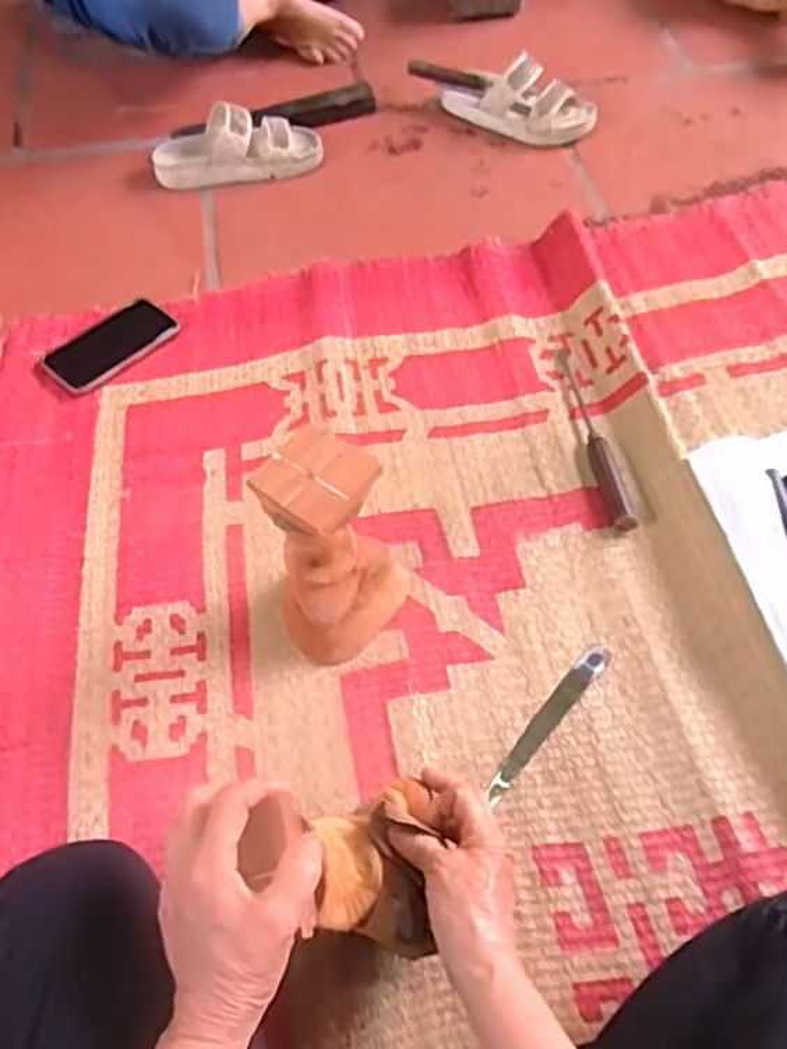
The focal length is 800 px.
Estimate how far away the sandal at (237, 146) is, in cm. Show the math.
Edge pixels: (151, 158), (321, 137)
Physical size ≈ 23.5 cm
Size in pixels = √((321 - 151)² + (158 - 137)²) = 171 px
Depth = focal length · physical size / size in pixels = 800 · 23.5 / 171 = 109.9 cm
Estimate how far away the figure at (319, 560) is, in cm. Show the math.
Edge pixels: (301, 429), (361, 652)
Physical size ≈ 19.6 cm
Size in pixels = √((361 - 301)² + (652 - 429)²) = 231 px
Depth = focal length · physical size / size in pixels = 800 · 19.6 / 231 = 67.9 cm
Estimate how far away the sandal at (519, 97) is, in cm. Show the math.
Edge pixels: (445, 88), (571, 143)
Physical size ≈ 19.5 cm
Size in pixels = √((571 - 445)² + (143 - 88)²) = 137 px
Depth = focal length · physical size / size in pixels = 800 · 19.5 / 137 = 113.9 cm
